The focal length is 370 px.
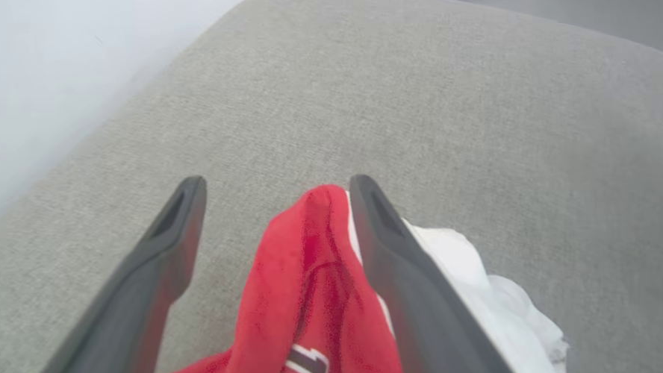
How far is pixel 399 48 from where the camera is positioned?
345 millimetres

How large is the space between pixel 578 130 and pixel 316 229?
0.756ft

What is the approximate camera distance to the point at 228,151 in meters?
0.258

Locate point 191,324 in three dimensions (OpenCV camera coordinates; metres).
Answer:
(-0.072, 0.071, 0.185)

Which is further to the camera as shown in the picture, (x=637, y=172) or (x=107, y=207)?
(x=637, y=172)

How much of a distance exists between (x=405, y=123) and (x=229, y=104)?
0.142m

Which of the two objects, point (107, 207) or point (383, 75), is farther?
point (383, 75)

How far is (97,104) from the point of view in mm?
454

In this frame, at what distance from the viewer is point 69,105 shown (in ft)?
1.364

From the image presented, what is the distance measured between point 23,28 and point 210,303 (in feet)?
1.242

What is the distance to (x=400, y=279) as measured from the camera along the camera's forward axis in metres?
0.077

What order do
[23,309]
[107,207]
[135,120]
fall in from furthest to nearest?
1. [135,120]
2. [107,207]
3. [23,309]

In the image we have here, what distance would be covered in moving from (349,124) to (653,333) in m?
0.208

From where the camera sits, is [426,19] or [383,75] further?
[426,19]

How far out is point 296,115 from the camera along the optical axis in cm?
28.2

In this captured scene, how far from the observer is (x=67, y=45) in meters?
0.388

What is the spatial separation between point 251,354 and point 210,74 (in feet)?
0.864

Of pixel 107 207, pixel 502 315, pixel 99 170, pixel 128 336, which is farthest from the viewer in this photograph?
pixel 99 170

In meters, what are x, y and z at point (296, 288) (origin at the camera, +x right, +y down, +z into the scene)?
(-0.015, 0.042, 0.155)

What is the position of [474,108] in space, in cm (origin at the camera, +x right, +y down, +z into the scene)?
(11.0, -6.1, 29.4)

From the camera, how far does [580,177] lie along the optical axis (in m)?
0.259

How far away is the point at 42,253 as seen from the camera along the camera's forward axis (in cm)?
21.2

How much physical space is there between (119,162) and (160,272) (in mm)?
224
